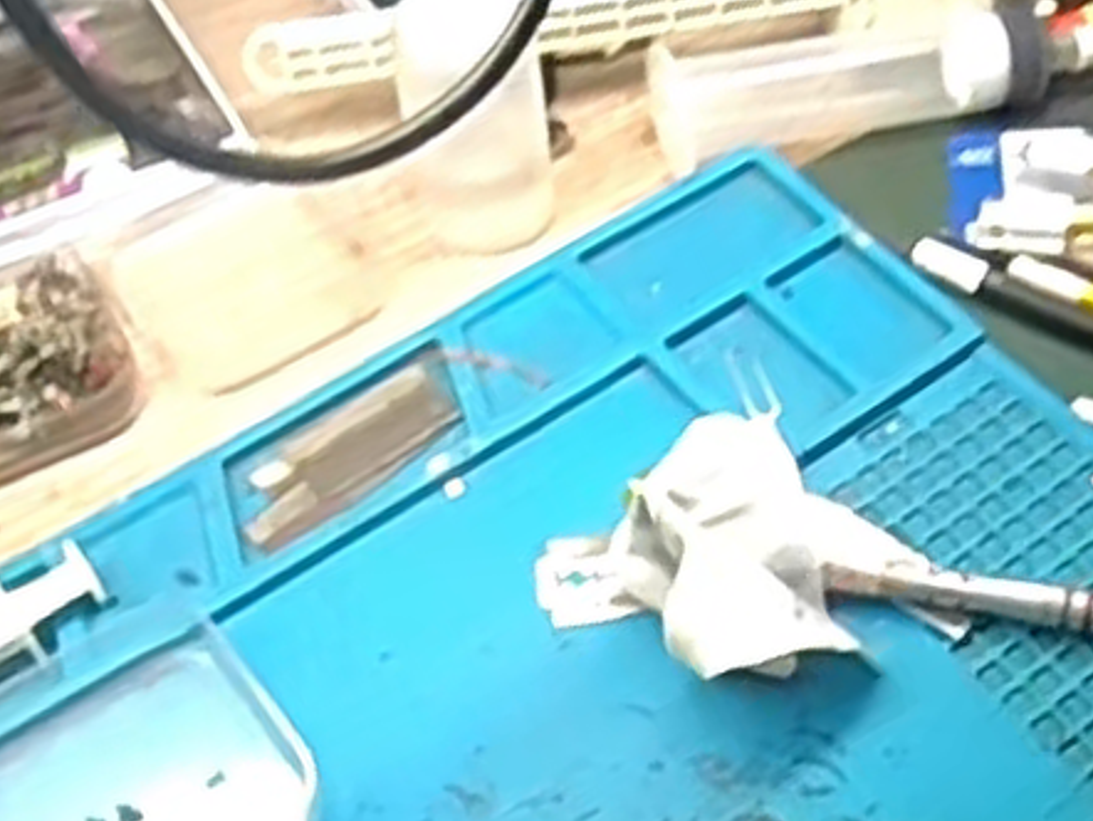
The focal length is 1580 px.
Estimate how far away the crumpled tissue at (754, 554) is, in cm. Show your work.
Opposite edges: (551, 623), (778, 406)
True size ~ 6.7 cm
Size in the image = sqrt((778 - 551)**2 + (623 - 406)**2) = 314 px
Distance from the camera = focal length * true size / size in the image = 1580 * 6.7 / 314 = 33.7 cm
